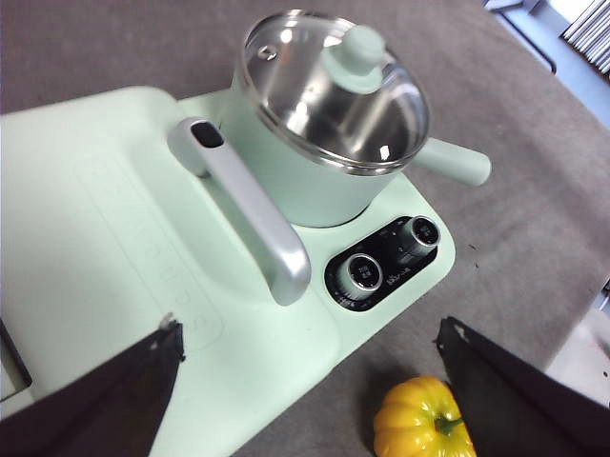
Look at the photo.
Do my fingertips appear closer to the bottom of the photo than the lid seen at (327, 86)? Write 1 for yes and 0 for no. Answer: 1
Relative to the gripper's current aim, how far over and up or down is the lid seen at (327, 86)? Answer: 10 mm to the right, then 58 mm up
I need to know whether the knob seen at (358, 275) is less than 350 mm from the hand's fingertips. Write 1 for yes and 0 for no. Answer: 1
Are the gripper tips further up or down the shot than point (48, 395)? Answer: up
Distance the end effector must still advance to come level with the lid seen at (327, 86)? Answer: 222 mm
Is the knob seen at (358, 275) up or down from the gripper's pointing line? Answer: down
